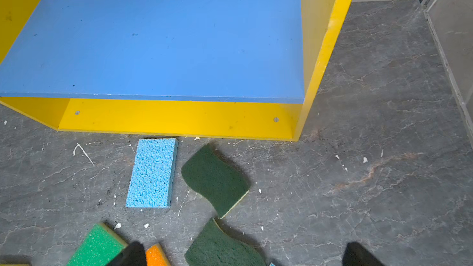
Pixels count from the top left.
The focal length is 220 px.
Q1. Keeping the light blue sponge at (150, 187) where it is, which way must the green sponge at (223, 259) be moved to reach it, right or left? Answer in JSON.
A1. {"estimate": "left"}

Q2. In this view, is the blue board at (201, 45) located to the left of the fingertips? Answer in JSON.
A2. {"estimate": true}

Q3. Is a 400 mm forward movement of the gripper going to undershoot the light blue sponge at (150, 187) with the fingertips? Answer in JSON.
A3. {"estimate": false}

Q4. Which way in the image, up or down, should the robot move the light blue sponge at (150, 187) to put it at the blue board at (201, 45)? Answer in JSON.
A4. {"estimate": "up"}

